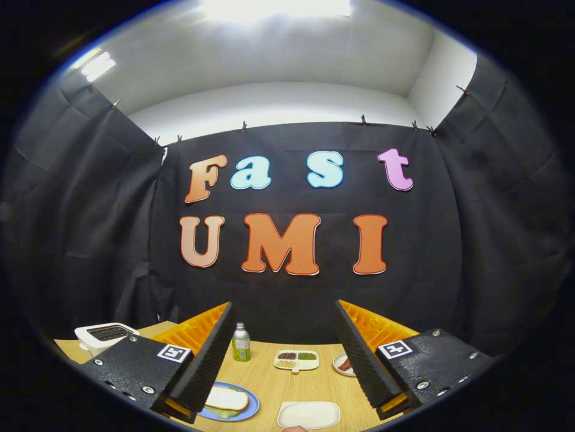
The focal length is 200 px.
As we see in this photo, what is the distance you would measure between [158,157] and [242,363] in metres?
1.63

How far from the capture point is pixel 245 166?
111.8 cm

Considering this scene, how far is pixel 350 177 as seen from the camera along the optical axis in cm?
100.3

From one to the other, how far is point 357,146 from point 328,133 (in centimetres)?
21.2

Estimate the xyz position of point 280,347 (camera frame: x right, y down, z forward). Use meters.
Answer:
(-0.027, 0.653, 0.676)

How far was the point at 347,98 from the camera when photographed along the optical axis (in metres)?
1.83

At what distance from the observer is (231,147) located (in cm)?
120.2

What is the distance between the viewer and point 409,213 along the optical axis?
0.90 metres

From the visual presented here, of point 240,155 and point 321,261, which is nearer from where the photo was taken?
point 321,261

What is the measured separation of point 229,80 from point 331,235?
2.65 m

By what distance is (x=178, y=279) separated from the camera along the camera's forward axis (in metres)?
1.00

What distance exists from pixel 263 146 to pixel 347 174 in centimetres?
55.1

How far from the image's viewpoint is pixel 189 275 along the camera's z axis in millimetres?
984

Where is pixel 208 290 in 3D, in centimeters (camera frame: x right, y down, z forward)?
(-43.1, 45.8, 93.5)

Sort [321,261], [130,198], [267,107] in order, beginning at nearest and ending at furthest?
[321,261] < [130,198] < [267,107]

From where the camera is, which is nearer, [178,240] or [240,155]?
[178,240]

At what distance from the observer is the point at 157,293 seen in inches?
37.68
